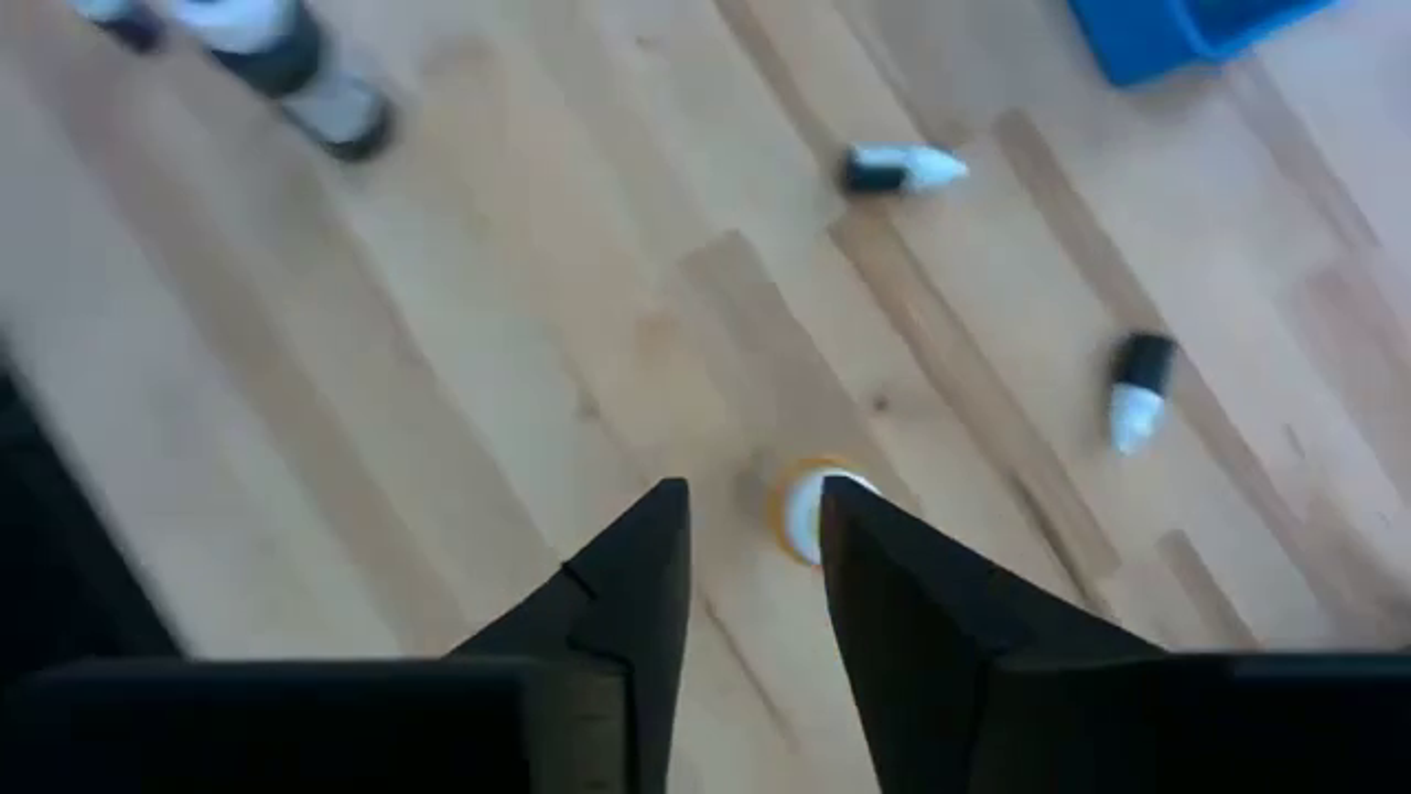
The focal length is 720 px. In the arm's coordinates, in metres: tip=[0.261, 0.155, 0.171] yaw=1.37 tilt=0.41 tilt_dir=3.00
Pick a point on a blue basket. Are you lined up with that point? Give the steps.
Blue basket: pixel (1149, 34)
Spot straight below the gripper: (742, 462)
Error right in the image ≈ 0.153 m
Error up in the image ≈ 0.162 m
Image right, in the arm's axes = (cos(yaw), sin(yaw)) = (cos(1.37), sin(1.37)) = (0.199, 0.980)
Image up, in the arm's axes = (-sin(yaw), cos(yaw)) = (-0.980, 0.199)
Move = error right * image right + error up * image up = 0.153 * (0.199, 0.980) + 0.162 * (-0.980, 0.199) = (-0.128, 0.182) m
New position = tip + move = (0.261, 0.155) + (-0.128, 0.182) = (0.133, 0.337) m
Length of the move = sqrt((-0.128)^2 + 0.182^2) = 0.223 m
Lined up (within 0.02 m)? 0.223 >= 0.02, so no
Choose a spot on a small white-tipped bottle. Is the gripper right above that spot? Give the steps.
Small white-tipped bottle: pixel (1149, 349)
Spot straight below the gripper: (742, 462)
Error right in the image ≈ 0.162 m
Error up in the image ≈ 0.044 m
Image right, in the arm's axes = (cos(yaw), sin(yaw)) = (cos(1.37), sin(1.37)) = (0.199, 0.980)
Image up, in the arm's axes = (-sin(yaw), cos(yaw)) = (-0.980, 0.199)
Move = error right * image right + error up * image up = 0.162 * (0.199, 0.980) + 0.044 * (-0.980, 0.199) = (-0.011, 0.168) m
New position = tip + move = (0.261, 0.155) + (-0.011, 0.168) = (0.250, 0.323) m
Length of the move = sqrt((-0.011)^2 + 0.168^2) = 0.168 m
Lined up (within 0.02 m)? 0.168 >= 0.02, so no
